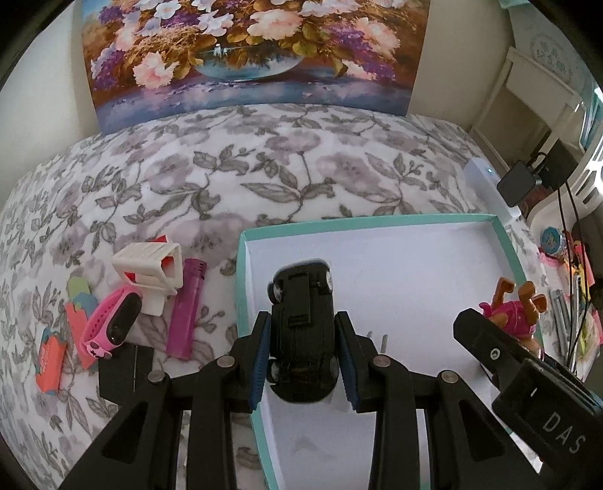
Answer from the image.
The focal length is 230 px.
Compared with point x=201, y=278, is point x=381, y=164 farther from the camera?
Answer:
Yep
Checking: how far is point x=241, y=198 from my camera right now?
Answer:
0.217 m
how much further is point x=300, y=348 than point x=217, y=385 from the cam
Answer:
0.034 m
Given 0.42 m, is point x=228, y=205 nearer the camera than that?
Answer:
Yep
